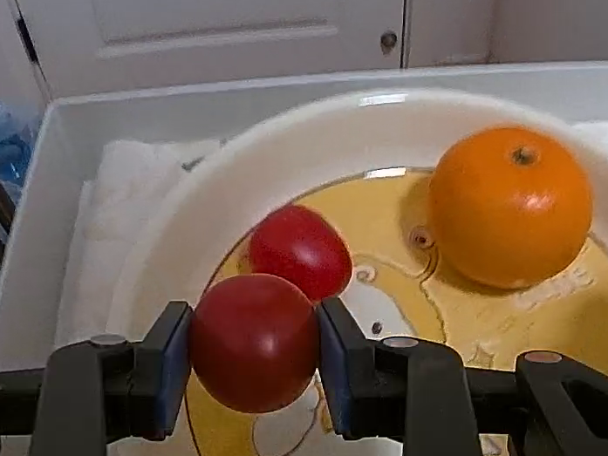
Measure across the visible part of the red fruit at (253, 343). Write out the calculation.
Real size ≈ 3.1 cm
Edges: (253, 274), (253, 412)
Apparent size = 412 - 274 = 138 px
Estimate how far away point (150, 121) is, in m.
0.262
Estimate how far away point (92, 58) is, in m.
1.293
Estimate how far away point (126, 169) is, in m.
0.259
